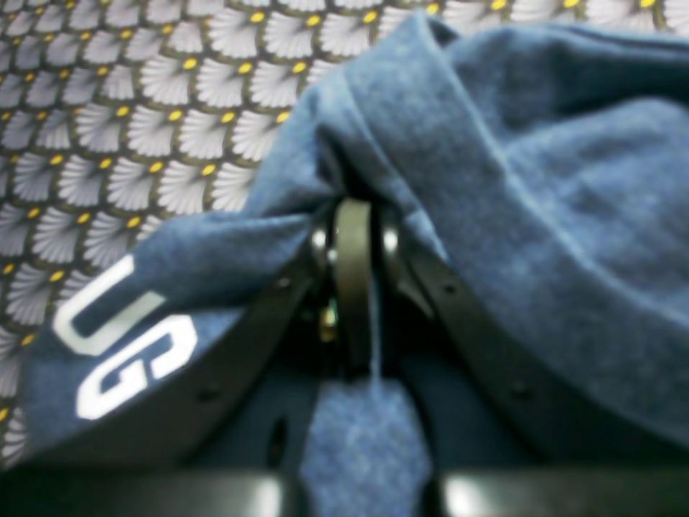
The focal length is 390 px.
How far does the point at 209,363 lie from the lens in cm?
6.6

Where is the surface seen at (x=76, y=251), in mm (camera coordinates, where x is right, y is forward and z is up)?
(-116, 178, 3)

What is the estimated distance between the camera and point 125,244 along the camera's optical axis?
0.568 feet

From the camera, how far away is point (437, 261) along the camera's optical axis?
0.091 metres

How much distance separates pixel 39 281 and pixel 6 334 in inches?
0.97

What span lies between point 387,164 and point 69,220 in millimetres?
155

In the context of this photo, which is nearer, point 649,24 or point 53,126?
point 649,24

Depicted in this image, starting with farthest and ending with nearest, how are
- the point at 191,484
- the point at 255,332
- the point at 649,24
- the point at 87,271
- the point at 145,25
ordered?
the point at 145,25
the point at 87,271
the point at 649,24
the point at 255,332
the point at 191,484

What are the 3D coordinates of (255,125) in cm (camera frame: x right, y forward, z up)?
(-3.9, 17.7, 5.9)

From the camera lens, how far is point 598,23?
144 millimetres

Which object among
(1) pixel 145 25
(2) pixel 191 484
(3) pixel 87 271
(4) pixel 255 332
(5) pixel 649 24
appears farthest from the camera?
(1) pixel 145 25

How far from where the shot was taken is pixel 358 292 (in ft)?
0.311

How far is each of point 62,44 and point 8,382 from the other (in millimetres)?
183

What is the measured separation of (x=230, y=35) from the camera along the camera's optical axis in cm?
19.7

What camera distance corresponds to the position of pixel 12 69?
23.3 centimetres

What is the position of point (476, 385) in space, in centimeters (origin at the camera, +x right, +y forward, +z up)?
(2.1, 6.0, -2.0)

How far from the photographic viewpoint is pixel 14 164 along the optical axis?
206 mm

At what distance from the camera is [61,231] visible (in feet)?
0.602

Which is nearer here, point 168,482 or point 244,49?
point 168,482

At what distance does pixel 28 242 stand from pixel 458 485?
0.709ft

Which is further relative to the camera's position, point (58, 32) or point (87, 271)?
point (58, 32)

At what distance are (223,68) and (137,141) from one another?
5.3 centimetres
